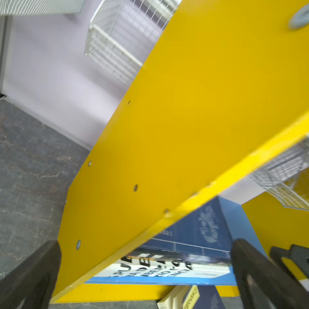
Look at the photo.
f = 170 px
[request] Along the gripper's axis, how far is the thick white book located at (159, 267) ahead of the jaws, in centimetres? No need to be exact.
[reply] 7 centimetres
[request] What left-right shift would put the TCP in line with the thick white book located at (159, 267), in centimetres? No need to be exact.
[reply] 2 centimetres to the right
